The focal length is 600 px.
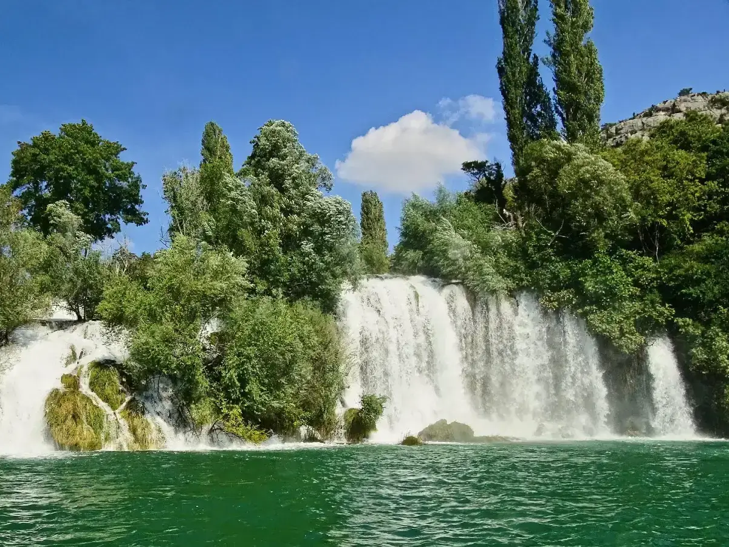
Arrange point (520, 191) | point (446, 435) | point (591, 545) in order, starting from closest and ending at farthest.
point (591, 545)
point (446, 435)
point (520, 191)

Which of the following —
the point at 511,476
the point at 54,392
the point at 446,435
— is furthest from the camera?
the point at 446,435

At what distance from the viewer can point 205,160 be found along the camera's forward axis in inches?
2327

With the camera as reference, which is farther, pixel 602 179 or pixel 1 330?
pixel 602 179

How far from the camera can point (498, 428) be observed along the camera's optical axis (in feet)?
104

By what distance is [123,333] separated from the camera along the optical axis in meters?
25.8

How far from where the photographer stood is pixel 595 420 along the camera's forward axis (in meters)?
32.1

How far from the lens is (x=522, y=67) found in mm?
48907

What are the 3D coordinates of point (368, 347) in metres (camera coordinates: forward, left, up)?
(32.34, -0.21, -4.02)

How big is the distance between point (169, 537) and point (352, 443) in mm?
17511

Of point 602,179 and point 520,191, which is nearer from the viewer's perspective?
point 602,179

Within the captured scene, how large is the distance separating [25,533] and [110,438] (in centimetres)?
1314

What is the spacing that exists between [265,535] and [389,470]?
7.61 metres

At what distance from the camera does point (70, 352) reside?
25344 millimetres

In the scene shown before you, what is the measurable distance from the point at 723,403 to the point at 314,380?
2007 cm

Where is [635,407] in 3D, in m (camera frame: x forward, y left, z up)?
(32.28, -14.63, -7.23)

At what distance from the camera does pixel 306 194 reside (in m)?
34.9

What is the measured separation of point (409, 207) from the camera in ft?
157

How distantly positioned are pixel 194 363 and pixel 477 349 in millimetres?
16508

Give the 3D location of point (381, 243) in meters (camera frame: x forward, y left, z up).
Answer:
(65.00, -1.81, 3.26)

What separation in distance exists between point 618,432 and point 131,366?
80.4 feet

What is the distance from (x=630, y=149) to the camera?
39719 mm

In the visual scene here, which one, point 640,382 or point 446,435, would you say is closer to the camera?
point 446,435
